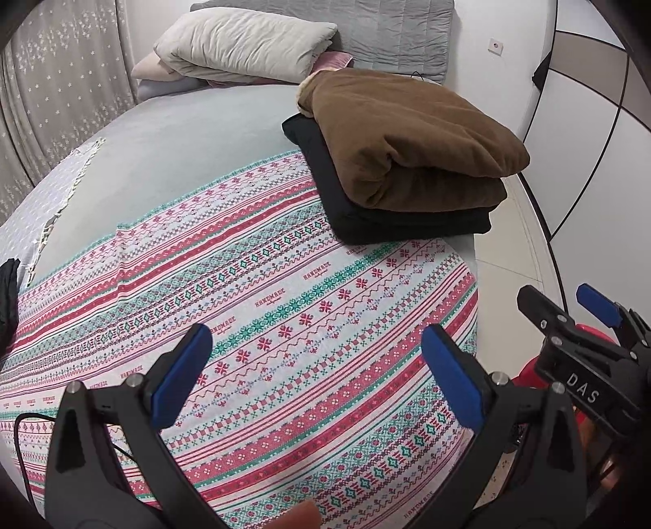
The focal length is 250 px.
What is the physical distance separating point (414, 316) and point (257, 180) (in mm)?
337

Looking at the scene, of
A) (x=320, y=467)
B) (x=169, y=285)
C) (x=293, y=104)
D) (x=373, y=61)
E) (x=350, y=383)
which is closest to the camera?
(x=320, y=467)

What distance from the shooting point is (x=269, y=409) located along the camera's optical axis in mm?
197

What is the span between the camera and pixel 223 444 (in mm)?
168

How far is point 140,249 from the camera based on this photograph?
31.3 centimetres

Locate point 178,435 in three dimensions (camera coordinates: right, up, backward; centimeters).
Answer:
(-13.0, -16.2, -16.5)

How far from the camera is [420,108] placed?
291 millimetres

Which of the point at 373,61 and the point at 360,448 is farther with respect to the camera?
the point at 373,61

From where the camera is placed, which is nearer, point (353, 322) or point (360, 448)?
point (360, 448)

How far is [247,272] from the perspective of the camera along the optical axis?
29.4cm

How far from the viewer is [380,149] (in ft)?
0.76

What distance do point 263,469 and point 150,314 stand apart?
0.700 ft

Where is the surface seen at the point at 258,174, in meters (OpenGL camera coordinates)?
(-0.109, 0.161, -0.435)

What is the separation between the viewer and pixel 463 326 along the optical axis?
254 mm

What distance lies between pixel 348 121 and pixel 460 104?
8.93 inches

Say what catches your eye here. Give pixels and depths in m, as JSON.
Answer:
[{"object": "folded black garment", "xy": [366, 212], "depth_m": 0.288}, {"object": "patterned pink-and-teal cloth", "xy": [252, 326], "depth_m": 0.249}, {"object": "folded brown garment", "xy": [411, 138], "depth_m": 0.227}]

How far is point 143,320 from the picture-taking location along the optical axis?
243mm

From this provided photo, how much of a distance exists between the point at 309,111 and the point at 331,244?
31.4 centimetres
